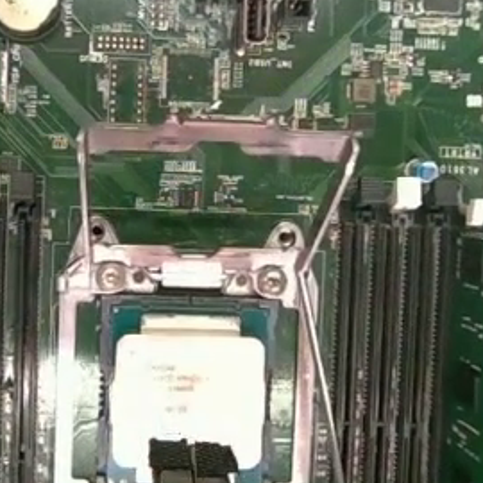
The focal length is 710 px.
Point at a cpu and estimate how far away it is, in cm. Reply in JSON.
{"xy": [192, 380], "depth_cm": 20.5}
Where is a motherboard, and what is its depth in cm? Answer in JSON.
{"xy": [439, 84], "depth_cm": 21.3}
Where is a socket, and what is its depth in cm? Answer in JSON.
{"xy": [111, 449], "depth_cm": 20.5}
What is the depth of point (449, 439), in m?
0.21
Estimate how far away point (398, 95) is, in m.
0.21
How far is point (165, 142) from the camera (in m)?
0.21
